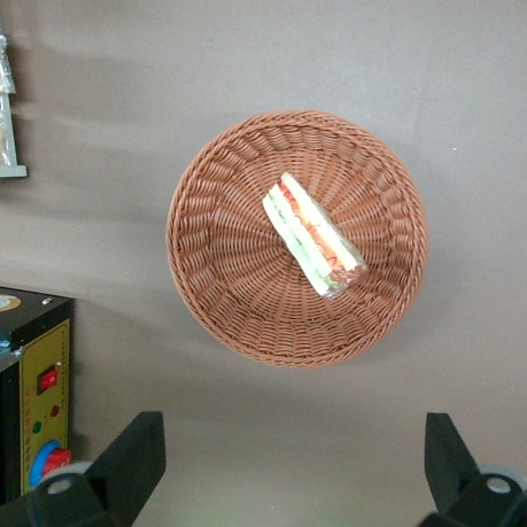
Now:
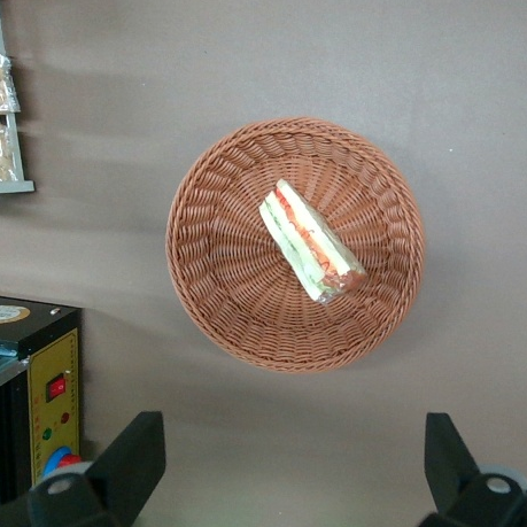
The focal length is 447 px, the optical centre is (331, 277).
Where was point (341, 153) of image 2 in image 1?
[347, 148]
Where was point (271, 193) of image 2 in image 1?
[275, 186]
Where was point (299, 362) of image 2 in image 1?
[298, 356]
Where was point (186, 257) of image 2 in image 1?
[186, 249]
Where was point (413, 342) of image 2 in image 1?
[411, 339]
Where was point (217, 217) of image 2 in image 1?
[218, 209]
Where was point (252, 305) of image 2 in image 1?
[251, 299]
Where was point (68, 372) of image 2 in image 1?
[59, 364]
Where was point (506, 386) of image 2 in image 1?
[500, 383]
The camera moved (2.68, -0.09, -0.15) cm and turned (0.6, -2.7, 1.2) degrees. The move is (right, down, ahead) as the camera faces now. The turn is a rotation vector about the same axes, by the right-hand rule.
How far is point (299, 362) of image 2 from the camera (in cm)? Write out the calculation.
Match in image 1: (298, 356)
Lens distortion: small
Without the rotation = (298, 356) rotated by (-0.6, 2.7, -1.2) degrees = (321, 361)
Parallax in x = 321 - 299 = 22 px
Pixels from centre = 321 - 331 = -10 px
Depth = (focal length × move right - pixels from centre × move ahead) / parallax = (447 × 2.68 - (-10) × (-0.15)) / 22 = (1197.96 - 1.5) / 22 = 1196.46 / 22 = 54.4 cm
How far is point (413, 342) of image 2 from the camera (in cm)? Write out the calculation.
Match in image 1: (411, 339)
Lens distortion: small
Without the rotation = (411, 339) rotated by (-0.6, 2.7, -1.2) degrees = (434, 342)
Parallax in x = 434 - 413 = 21 px
Pixels from centre = 434 - 331 = 103 px
Depth = (focal length × move right - pixels from centre × move ahead) / parallax = (447 × 2.68 - 103 × (-0.15)) / 21 = (1197.96 - (-15.45)) / 21 = 1213.41 / 21 = 57.8 cm
